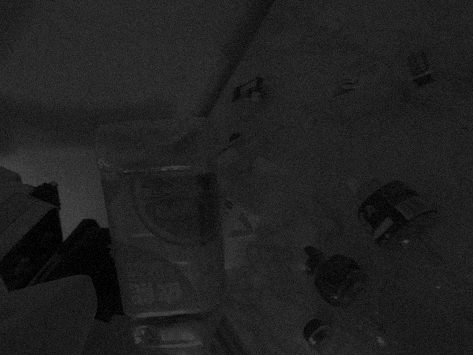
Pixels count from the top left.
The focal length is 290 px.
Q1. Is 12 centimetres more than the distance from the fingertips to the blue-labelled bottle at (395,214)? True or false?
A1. false

